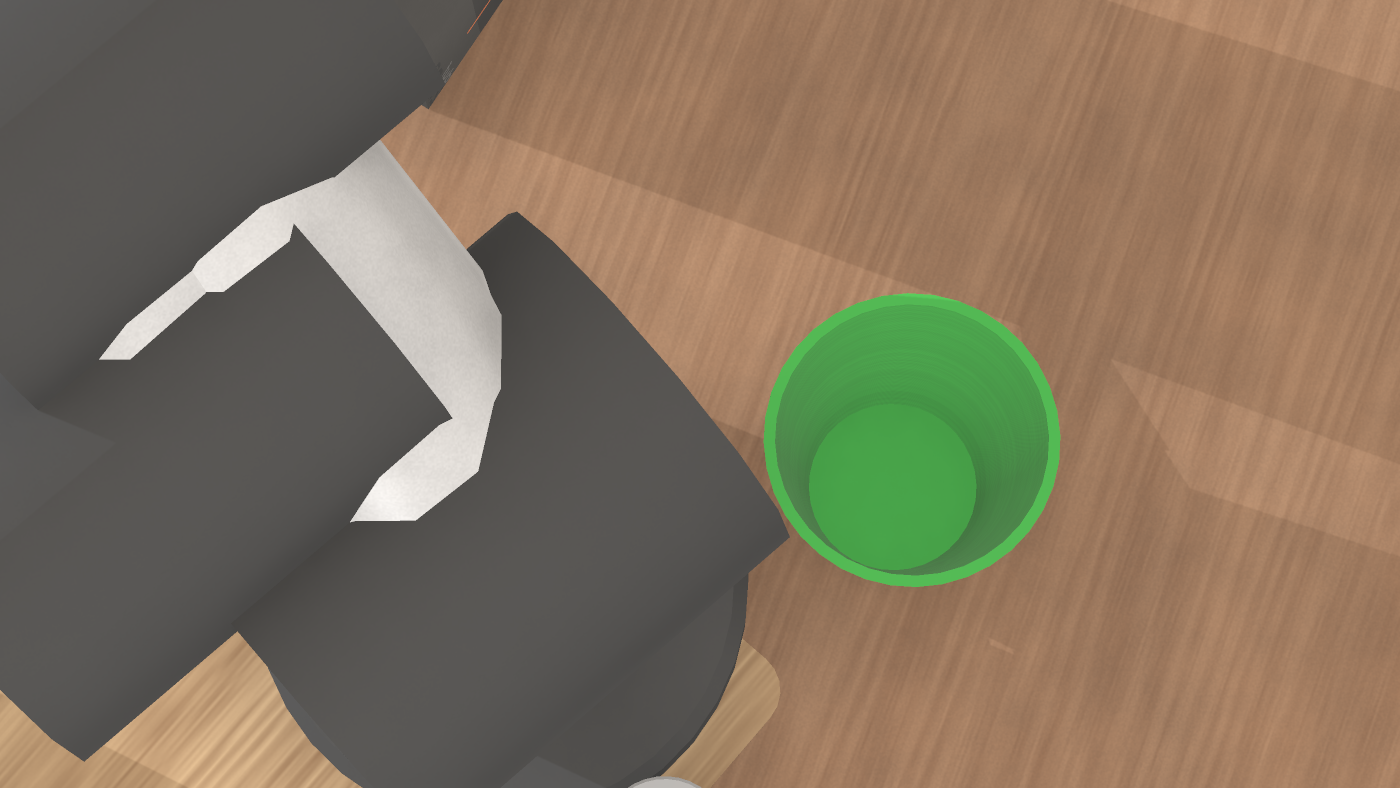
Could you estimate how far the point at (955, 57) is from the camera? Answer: 1031mm
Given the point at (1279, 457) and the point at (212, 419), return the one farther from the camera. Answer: the point at (1279, 457)
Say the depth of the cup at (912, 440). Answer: 1009mm
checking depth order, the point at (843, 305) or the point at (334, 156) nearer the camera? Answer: the point at (334, 156)
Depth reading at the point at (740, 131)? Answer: 1028mm
